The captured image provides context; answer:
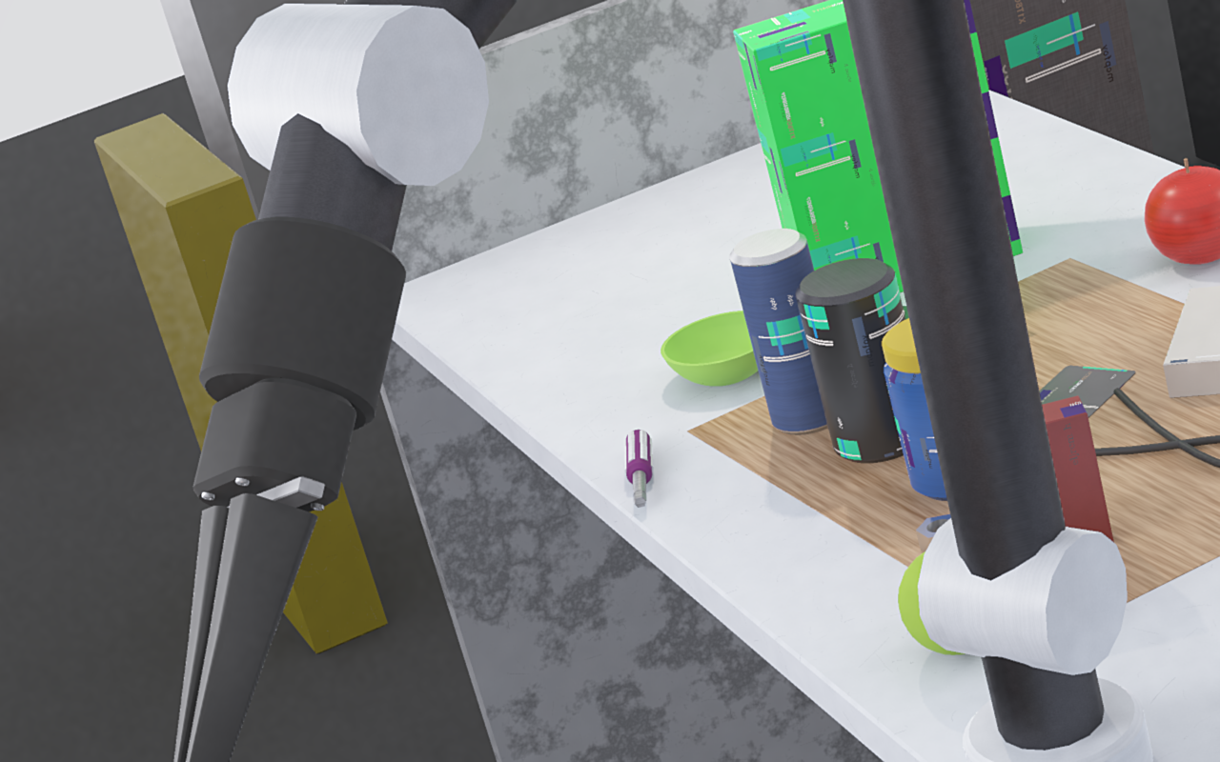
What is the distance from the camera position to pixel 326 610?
3.60 metres

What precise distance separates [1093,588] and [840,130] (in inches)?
27.76

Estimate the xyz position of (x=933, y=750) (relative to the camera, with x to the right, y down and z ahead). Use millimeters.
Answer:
(176, 201, 1578)

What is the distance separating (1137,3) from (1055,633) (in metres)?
3.77

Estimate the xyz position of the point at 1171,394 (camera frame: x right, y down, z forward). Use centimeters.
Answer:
(36.4, 0.9, 188.2)

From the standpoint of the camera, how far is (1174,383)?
187.7 cm

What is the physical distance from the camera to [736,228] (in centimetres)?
235.5

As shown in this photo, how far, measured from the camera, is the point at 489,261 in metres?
2.43

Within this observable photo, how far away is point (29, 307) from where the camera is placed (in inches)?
200.01

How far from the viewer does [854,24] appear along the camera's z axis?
4.434 ft

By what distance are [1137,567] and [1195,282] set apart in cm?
39.6

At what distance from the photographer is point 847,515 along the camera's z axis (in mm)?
1849

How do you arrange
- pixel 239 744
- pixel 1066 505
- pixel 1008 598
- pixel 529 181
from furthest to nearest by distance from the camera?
pixel 239 744 → pixel 529 181 → pixel 1066 505 → pixel 1008 598

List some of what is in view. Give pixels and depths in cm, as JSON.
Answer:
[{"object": "screwdriver", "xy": [639, 463], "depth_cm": 195.8}, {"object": "bowl", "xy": [712, 350], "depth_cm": 212.0}]

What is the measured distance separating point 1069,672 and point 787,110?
0.73m

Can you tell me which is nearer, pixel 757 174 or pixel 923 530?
pixel 923 530

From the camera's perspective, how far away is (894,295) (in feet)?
6.14

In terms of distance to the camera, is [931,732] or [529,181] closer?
[931,732]
